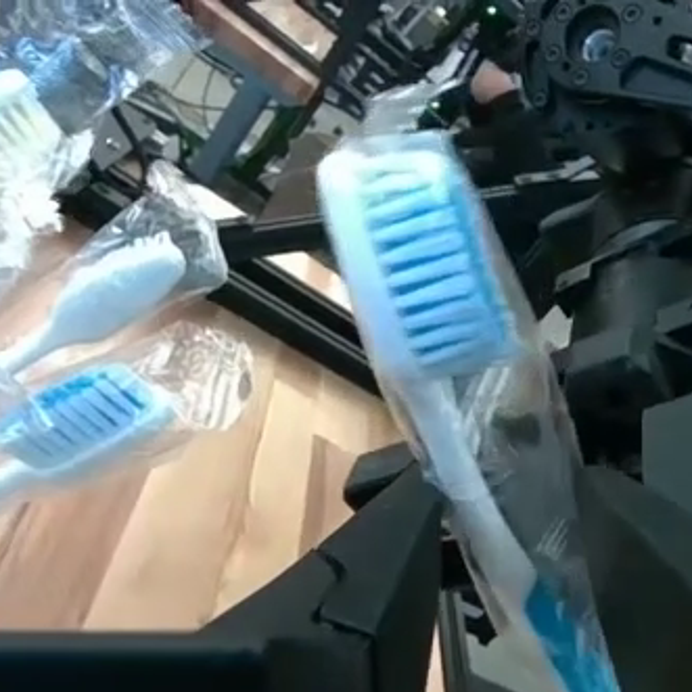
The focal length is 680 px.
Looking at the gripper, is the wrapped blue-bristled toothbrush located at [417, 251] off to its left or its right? left
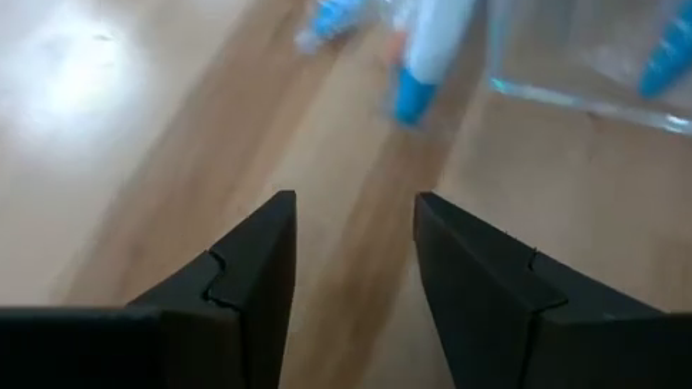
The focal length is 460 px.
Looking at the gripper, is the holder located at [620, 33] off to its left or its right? right
